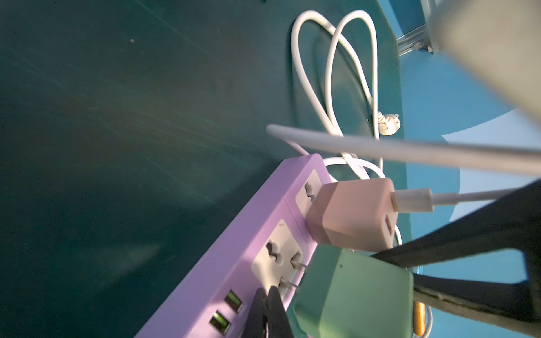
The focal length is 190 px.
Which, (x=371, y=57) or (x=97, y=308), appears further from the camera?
(x=371, y=57)

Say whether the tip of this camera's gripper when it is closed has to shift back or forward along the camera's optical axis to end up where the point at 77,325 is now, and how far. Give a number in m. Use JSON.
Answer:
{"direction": "back", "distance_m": 0.022}

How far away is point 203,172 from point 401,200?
0.397 ft

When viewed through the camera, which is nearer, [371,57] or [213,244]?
[213,244]

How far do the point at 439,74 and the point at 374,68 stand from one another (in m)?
0.349

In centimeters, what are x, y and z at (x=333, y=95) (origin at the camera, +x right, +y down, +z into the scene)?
(8.2, -10.1, 23.1)

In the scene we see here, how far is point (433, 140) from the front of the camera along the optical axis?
1.591 feet

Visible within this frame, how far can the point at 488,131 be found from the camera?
0.430 metres

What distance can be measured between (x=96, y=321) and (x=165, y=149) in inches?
2.94

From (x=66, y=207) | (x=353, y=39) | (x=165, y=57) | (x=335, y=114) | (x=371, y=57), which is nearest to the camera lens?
(x=66, y=207)

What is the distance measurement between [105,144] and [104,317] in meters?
0.069

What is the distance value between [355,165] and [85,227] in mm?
223

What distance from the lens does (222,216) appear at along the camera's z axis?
0.119 m

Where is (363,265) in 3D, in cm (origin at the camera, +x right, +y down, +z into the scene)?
(4.8, 3.8, 9.5)

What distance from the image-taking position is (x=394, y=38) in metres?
0.471

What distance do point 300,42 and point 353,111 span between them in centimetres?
12.7

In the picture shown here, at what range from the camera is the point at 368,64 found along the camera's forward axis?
1.052 ft

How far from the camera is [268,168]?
14.9cm

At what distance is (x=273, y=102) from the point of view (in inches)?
6.17

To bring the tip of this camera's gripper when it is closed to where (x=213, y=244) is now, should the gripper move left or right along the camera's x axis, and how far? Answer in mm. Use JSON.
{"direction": "left", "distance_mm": 32}

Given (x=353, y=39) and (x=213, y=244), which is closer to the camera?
(x=213, y=244)

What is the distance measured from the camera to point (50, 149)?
0.071m

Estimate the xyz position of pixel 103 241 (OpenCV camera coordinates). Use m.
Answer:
(-0.069, 0.023, 0.080)

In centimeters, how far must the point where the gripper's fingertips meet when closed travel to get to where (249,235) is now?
2.8

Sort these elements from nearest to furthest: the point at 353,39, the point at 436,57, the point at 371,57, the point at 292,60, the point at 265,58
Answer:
the point at 265,58 → the point at 292,60 → the point at 353,39 → the point at 371,57 → the point at 436,57

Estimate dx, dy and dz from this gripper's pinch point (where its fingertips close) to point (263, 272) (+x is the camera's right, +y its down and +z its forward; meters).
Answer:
(-0.002, -0.006, 0.007)

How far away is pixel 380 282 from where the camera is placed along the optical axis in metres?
0.088
